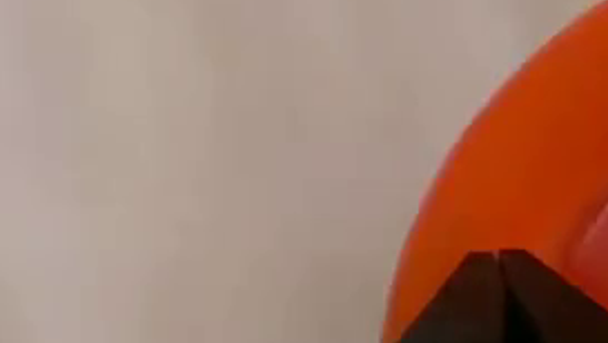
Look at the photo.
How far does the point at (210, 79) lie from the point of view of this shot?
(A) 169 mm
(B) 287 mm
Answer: A
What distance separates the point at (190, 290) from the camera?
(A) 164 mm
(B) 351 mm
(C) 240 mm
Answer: A
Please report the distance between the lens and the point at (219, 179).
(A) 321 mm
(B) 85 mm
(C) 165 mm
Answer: C
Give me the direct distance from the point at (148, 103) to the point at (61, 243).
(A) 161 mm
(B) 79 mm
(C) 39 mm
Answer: C
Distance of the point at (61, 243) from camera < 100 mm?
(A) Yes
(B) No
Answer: B
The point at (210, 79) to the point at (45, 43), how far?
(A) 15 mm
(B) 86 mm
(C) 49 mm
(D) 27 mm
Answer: C
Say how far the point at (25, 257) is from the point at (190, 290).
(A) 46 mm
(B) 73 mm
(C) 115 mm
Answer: A
